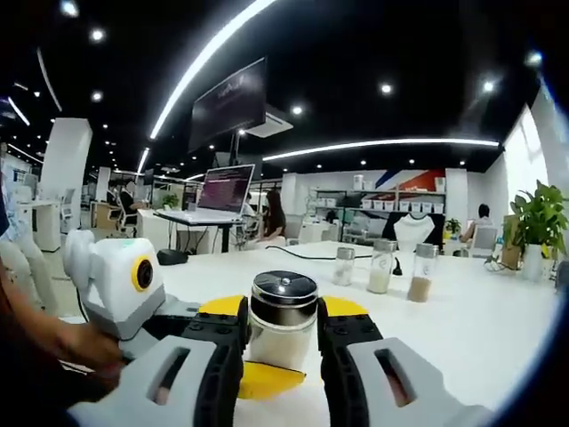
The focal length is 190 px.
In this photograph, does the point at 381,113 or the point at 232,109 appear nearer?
the point at 232,109

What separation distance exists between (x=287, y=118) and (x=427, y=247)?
3.710 metres

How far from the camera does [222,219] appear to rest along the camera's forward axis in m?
0.685

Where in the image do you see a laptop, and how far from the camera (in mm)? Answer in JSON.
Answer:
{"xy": [224, 189], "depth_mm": 831}

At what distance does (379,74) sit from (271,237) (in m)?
2.795

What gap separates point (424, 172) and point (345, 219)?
9.415 feet

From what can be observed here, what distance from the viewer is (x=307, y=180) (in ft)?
19.632

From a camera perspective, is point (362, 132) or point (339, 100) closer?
point (339, 100)

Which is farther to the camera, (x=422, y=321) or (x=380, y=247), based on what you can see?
(x=380, y=247)

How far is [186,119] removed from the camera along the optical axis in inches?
131.09

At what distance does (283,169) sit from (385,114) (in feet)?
12.592

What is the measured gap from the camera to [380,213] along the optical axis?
4.589 meters

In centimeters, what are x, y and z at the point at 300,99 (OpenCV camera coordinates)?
(29.4, -195.0, 277.3)

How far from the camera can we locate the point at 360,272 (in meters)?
0.522

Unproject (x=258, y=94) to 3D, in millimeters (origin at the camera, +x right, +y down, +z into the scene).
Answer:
(-97, -468, 630)

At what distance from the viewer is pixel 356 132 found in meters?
3.682

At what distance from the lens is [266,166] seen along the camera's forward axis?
5.928 m

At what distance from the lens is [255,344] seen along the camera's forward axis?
9.5 cm
